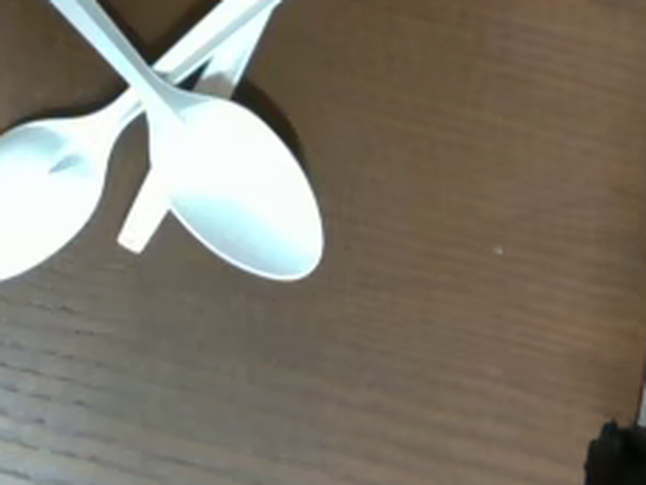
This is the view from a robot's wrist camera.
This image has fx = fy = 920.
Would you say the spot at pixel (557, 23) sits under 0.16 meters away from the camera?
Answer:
Nope
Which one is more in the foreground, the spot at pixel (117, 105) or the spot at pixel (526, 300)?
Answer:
The spot at pixel (117, 105) is in front.
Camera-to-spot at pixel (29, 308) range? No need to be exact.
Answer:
The depth is 0.27 meters.
